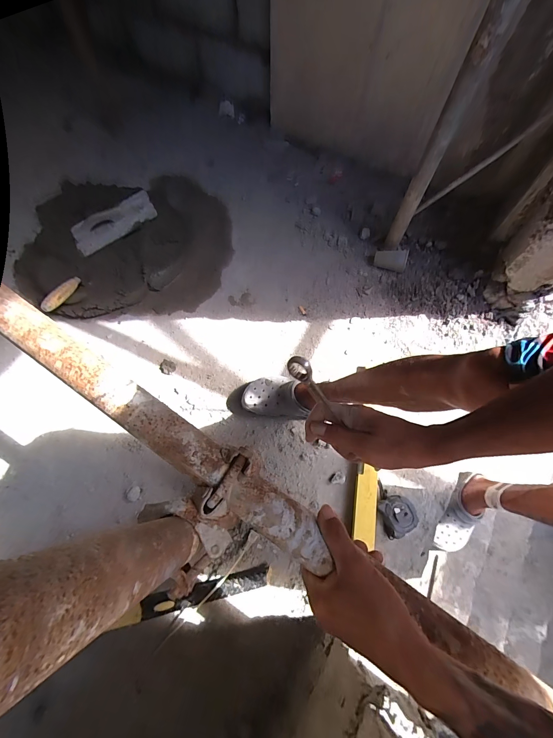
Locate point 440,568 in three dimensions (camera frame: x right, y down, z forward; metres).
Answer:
(0.490, 0.596, 0.902)

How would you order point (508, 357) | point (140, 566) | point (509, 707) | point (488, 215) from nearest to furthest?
point (140, 566), point (509, 707), point (508, 357), point (488, 215)

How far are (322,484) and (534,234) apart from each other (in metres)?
0.808

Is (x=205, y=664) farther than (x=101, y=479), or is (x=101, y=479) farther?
(x=101, y=479)

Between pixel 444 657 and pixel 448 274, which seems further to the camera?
pixel 448 274

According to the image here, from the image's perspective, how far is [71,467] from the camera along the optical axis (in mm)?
766

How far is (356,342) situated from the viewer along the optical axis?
93.2 centimetres

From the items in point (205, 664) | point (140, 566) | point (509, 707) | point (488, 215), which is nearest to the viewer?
point (140, 566)

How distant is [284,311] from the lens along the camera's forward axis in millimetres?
957

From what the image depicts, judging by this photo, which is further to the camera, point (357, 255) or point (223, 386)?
point (357, 255)

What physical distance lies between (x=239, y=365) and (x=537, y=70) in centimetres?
106.0

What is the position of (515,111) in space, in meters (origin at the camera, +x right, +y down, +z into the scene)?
(0.654, -0.704, 0.828)

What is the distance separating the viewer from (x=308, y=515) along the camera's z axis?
322mm

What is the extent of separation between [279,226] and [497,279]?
0.712 metres

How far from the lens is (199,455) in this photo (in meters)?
0.322

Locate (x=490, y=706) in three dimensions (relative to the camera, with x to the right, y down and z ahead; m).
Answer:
(0.160, 0.253, 0.227)

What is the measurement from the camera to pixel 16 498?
740 millimetres

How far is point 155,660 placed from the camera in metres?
0.627

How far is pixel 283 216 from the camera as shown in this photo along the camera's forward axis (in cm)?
108.6

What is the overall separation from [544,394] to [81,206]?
4.182 ft

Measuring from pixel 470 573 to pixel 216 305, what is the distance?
3.671 ft

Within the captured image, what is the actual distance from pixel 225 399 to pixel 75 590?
730 millimetres

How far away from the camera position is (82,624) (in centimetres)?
12.7
